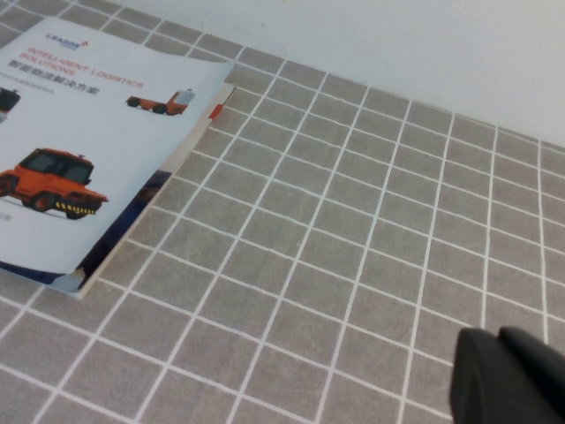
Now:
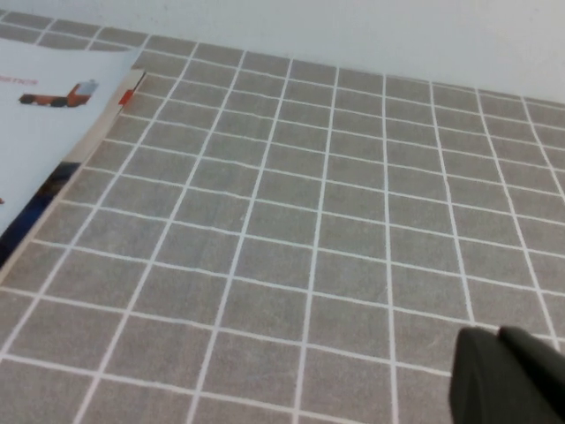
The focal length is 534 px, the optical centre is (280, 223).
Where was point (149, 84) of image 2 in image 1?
[237, 99]
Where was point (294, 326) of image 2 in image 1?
[326, 351]
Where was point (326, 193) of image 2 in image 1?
[375, 230]
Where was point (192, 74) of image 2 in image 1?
[276, 93]
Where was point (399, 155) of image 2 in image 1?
[450, 201]
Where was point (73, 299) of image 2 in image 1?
[154, 297]
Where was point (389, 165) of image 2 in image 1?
[438, 210]
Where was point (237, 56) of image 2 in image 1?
[319, 79]
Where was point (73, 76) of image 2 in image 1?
[174, 83]
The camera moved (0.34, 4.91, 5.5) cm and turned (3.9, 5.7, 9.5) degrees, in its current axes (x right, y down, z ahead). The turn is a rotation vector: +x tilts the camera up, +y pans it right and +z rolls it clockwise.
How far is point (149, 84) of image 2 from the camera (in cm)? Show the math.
In image 1: (237, 99)
Lens distortion: small
Without the rotation = (237, 99) rotated by (-3.9, -5.7, -9.5) degrees = (167, 148)
Disparity in y = 148 − 84 = 64 px
Pixels from centre = 148 − 223 = -75 px
Depth = (focal length × move down − pixels from centre × move ahead) ÷ disparity = (534 × 4.91 − (-75) × 5.5) ÷ 64 = (2621.94 − (-412.5)) ÷ 64 = 3034.44 ÷ 64 = 47.4 cm
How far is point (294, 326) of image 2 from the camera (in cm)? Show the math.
In image 1: (326, 351)
Lens distortion: small
Without the rotation = (326, 351) rotated by (-3.9, -5.7, -9.5) degrees = (297, 384)
Disparity in y = 384 − 326 = 58 px
Pixels from centre = 384 − 223 = 161 px
Depth = (focal length × move down − pixels from centre × move ahead) ÷ disparity = (534 × 4.91 − 161 × 5.5) ÷ 58 = (2621.94 − 885.5) ÷ 58 = 1736.44 ÷ 58 = 29.9 cm
